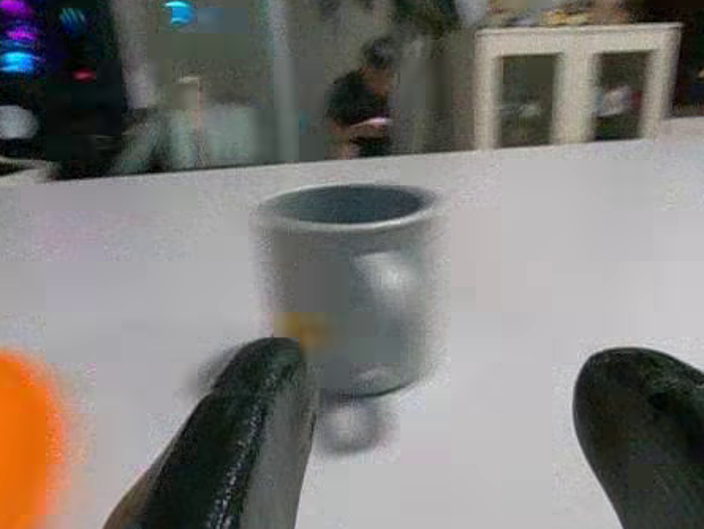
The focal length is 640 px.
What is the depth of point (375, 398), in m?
0.30
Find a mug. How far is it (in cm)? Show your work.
Pixel: (355, 281)
Edge pixels: (269, 292), (431, 292)
Apparent size = 431 − 269 = 162 px
Real size ≈ 7.4 cm
Distance from the camera = focal length × real size / apparent size = 640 × 7.4 / 162 = 29.2 cm
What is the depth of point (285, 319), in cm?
28.4
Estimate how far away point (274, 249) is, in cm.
27.3
